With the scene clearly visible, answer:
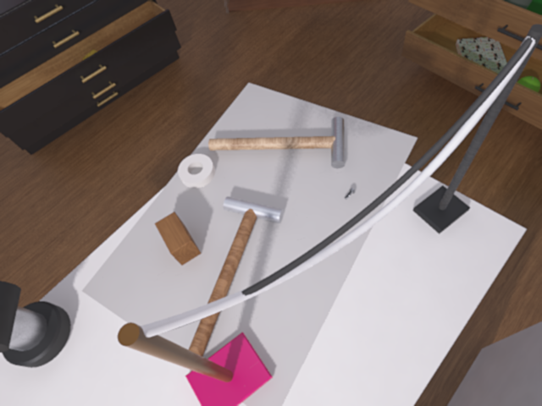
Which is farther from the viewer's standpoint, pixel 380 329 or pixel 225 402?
pixel 380 329

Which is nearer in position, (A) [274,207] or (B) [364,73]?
(A) [274,207]

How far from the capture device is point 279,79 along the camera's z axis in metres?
1.80

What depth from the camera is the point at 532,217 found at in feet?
4.26

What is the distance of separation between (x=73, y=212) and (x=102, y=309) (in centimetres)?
107.3

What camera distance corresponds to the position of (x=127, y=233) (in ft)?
2.37

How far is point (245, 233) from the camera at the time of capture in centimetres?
66.0

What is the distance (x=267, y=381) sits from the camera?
0.55 metres

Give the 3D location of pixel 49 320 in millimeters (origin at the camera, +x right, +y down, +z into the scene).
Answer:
(-364, 194, 616)

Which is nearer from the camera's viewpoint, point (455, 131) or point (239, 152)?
point (455, 131)

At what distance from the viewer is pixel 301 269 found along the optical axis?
0.41 m

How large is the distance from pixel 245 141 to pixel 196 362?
0.47 m

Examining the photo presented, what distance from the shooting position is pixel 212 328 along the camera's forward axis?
0.59 metres

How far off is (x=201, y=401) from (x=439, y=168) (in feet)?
4.08

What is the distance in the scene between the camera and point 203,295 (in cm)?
63.8

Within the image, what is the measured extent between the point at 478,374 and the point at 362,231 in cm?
80.0

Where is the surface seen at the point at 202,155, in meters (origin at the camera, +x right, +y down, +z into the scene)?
(-0.140, -0.098, 0.767)
